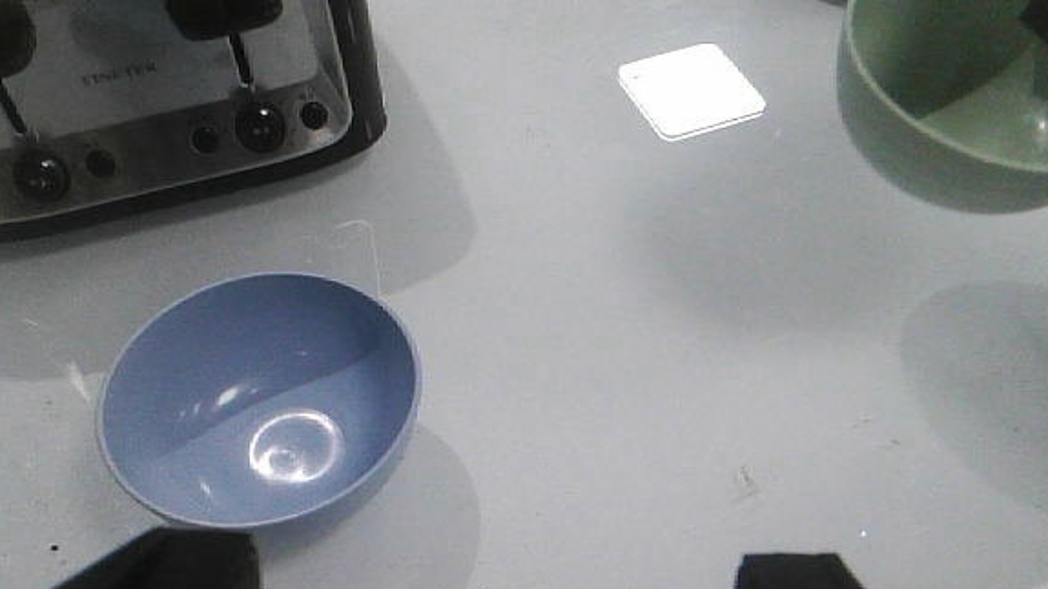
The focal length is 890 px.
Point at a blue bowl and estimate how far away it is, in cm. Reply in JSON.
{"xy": [261, 402], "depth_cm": 43.1}
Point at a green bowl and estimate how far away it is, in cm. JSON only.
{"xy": [966, 108], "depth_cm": 42.7}
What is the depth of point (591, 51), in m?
0.617
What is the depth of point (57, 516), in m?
0.409
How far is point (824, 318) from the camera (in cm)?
46.9
